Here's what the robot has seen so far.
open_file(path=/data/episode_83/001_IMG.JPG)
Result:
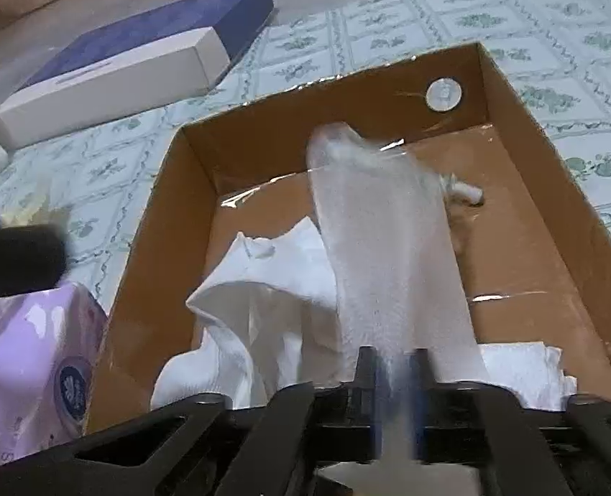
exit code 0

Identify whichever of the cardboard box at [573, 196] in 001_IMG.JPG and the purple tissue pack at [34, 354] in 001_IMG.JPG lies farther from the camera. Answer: the purple tissue pack
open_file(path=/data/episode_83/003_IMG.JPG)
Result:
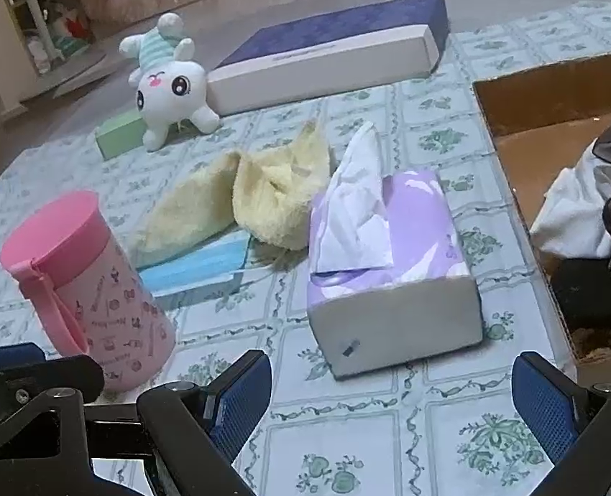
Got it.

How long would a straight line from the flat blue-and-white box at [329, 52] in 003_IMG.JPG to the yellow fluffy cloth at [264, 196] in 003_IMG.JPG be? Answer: approximately 31.3 centimetres
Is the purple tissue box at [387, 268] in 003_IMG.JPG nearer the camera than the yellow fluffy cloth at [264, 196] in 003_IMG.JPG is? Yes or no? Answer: yes
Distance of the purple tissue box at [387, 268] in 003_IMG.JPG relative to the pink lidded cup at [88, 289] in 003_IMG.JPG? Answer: approximately 21.0 centimetres
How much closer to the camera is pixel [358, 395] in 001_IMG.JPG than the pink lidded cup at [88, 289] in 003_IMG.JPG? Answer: 24.9 centimetres
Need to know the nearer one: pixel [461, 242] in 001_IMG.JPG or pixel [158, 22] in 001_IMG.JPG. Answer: pixel [461, 242] in 001_IMG.JPG
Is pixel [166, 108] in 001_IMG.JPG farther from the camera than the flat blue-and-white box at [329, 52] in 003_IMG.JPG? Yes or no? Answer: no
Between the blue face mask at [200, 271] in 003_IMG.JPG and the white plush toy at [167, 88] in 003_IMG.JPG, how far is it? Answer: approximately 35.7 centimetres
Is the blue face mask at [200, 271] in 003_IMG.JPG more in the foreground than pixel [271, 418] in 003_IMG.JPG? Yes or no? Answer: no
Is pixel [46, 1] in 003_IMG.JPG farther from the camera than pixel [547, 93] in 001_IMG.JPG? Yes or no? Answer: yes
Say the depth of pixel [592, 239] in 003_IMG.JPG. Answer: approximately 30.3 centimetres
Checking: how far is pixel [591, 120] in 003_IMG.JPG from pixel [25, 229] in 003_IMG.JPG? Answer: approximately 51.8 centimetres
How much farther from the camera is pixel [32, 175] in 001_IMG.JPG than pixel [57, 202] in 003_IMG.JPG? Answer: 17.3 centimetres
